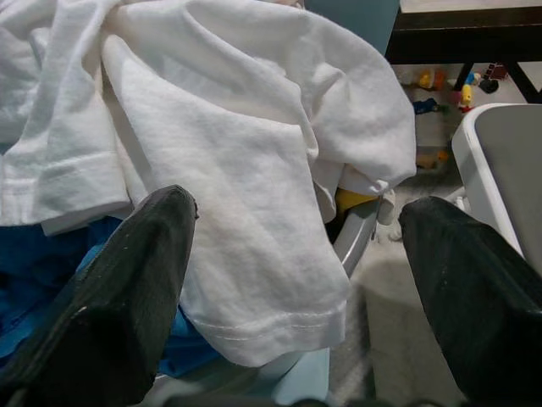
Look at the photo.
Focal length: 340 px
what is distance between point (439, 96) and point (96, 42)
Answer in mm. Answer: 1228 mm.
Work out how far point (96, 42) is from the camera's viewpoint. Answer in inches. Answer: 5.1 in.
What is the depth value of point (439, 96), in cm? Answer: 114.2 cm.
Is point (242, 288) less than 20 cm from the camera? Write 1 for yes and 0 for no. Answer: 1
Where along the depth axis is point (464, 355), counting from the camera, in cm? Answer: 7.2 cm.
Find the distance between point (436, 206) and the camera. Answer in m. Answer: 0.089 m.
